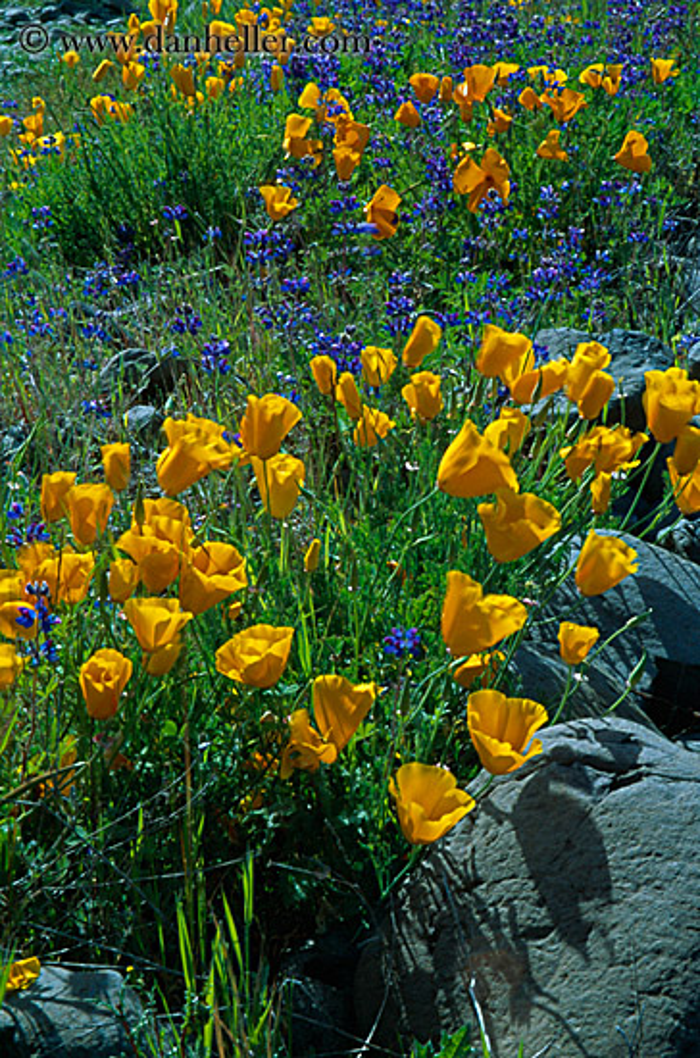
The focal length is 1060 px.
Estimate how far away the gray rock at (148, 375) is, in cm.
356.4
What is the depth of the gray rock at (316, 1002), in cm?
169.4
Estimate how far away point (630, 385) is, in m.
3.184
